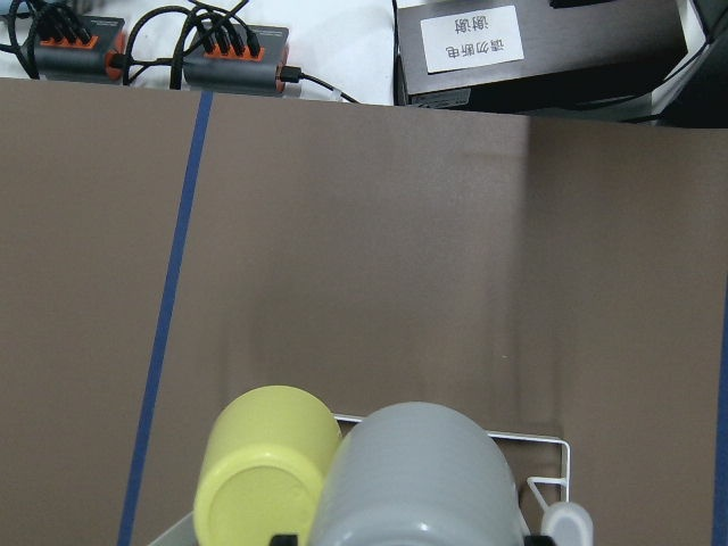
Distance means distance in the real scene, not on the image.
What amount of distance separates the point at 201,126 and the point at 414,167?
17.1 centimetres

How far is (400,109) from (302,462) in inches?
10.97

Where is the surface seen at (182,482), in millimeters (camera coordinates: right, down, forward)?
(-131, 152, 378)

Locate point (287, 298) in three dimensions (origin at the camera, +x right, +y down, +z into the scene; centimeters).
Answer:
(-5.8, 2.0, 39.0)

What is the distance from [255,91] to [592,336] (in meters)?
0.369

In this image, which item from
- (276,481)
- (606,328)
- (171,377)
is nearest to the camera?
(276,481)

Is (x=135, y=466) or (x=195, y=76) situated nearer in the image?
(x=135, y=466)

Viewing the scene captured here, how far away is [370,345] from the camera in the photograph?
379 millimetres

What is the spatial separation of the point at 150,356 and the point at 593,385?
0.319m

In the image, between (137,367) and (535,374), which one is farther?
(137,367)

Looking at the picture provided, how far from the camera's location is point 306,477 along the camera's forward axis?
0.705 feet

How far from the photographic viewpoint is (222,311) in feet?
1.290

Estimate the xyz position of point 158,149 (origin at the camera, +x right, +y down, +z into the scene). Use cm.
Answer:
(-16.3, -9.6, 41.6)

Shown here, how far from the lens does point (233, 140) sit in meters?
0.411

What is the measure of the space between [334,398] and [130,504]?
6.58 inches

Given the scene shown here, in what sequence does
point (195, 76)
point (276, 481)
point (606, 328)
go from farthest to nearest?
point (195, 76) > point (606, 328) > point (276, 481)

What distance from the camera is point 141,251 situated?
0.406 metres

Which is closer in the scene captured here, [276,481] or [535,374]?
[276,481]

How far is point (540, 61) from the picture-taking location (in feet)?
1.417

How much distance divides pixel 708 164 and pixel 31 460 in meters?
0.539

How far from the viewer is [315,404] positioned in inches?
10.25

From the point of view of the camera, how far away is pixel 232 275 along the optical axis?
0.396 m

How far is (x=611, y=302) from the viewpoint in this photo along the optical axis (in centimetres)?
36.7
